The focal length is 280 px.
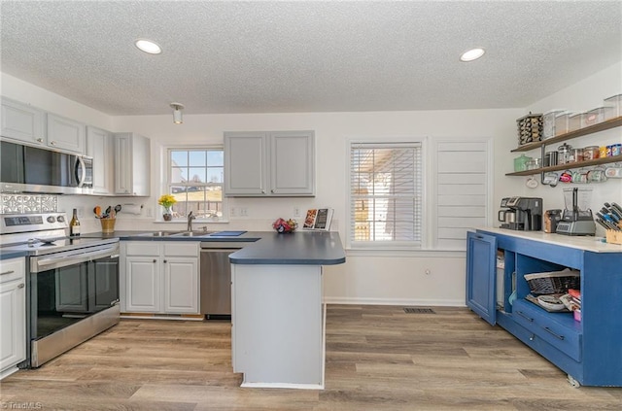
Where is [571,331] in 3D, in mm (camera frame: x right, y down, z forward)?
(1781, 862, 1928)

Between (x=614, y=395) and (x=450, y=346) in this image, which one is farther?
(x=450, y=346)

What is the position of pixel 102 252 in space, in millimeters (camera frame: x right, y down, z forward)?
(-2000, 448, 2709)

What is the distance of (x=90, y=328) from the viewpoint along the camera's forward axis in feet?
8.34

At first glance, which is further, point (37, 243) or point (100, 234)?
point (100, 234)

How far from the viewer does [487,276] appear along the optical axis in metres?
2.77

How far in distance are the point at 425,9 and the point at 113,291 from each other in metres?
3.54

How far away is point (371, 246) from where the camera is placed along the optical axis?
350 centimetres

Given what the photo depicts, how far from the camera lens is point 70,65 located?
2.30m

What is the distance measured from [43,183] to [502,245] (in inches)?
164

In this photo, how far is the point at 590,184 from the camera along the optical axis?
2.50 metres

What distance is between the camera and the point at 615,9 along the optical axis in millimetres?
1646

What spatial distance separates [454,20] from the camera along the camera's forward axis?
1.75 m

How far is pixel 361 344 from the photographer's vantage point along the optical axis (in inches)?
97.3

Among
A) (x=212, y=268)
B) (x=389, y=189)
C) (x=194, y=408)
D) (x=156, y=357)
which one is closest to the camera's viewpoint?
(x=194, y=408)

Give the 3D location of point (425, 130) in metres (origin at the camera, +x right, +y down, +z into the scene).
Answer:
(1.38, -0.90, 3.40)

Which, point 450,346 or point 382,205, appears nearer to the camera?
point 450,346

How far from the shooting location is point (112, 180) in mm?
3238

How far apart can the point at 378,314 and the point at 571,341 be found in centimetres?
161

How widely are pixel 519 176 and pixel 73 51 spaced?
445 cm

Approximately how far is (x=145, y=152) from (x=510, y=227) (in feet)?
13.9

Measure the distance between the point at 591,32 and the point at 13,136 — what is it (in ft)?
13.9

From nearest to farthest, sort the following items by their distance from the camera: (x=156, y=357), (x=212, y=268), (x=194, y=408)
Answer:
1. (x=194, y=408)
2. (x=156, y=357)
3. (x=212, y=268)
